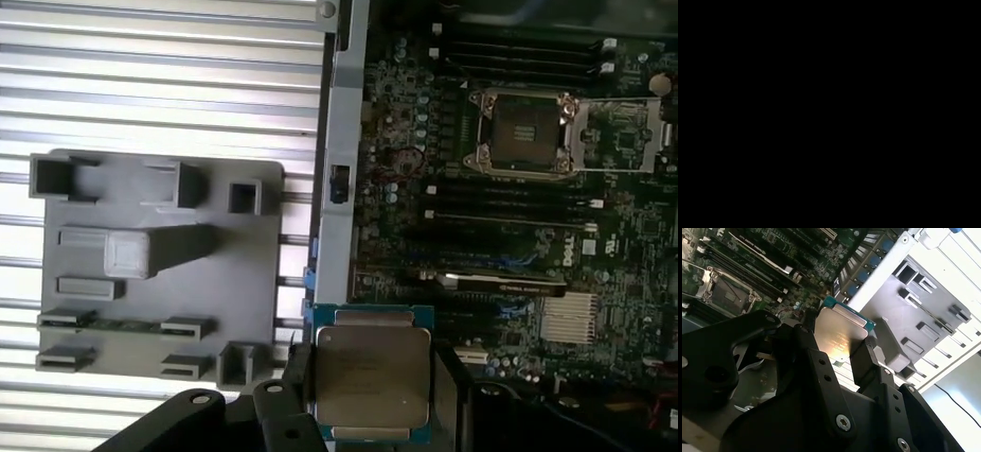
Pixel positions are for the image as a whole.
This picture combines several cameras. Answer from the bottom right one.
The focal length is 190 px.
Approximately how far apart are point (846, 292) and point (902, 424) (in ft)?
0.611

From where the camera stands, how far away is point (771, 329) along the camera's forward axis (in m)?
0.104

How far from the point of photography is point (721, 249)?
0.308 m

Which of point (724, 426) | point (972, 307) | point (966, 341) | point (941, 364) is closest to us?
point (724, 426)

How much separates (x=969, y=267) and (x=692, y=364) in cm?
45.0

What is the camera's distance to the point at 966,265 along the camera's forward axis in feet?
1.150

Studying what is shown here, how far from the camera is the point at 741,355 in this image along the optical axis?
0.287 ft

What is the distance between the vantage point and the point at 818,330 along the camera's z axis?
0.471ft

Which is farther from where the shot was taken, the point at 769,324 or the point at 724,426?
the point at 769,324

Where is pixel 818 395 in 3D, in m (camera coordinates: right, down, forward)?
(-0.005, 0.021, 0.068)

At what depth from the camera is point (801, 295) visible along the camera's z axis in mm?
350

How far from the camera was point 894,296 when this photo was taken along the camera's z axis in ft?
1.214

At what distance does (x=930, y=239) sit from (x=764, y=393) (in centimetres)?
31.3

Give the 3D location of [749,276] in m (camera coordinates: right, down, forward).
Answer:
(-0.147, -0.113, 0.330)

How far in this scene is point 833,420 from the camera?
2.37 inches

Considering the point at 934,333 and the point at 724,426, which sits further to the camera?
the point at 934,333

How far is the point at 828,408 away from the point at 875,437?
2.5 centimetres
